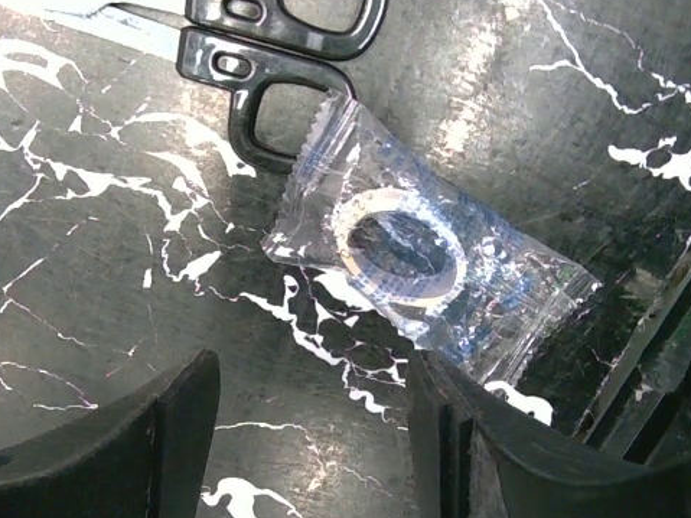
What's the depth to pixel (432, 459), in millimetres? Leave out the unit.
113
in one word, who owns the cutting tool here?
unknown
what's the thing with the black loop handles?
a pair of scissors
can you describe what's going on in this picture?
a clear plastic packet with blue printing and a pale ring-shaped item inside lies on a dark surface with white marble-like veins. a pair of black-handled scissors is next to it at the top, partly out of frame. two dark gripper fingers reach in from the bottom edge.
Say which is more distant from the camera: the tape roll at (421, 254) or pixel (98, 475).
tape roll at (421, 254)
